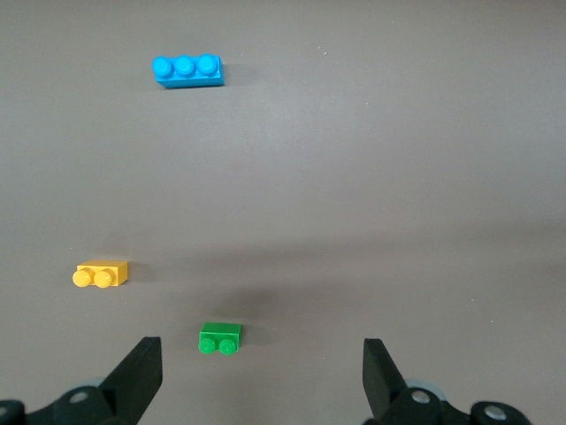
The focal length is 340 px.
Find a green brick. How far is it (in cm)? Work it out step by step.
Location: (221, 336)
Endpoints: (199, 337), (239, 339)
Size in pixels = sqrt((239 - 199)**2 + (339 - 337)**2) = 40 px
Real size ~ 6.5 cm
Distance from the camera = focal length * real size / size in pixels = 340 * 6.5 / 40 = 55.2 cm
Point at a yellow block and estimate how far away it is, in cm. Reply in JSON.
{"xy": [104, 274], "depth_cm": 51.5}
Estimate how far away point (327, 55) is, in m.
0.532
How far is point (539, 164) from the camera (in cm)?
56.3
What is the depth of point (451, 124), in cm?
55.2
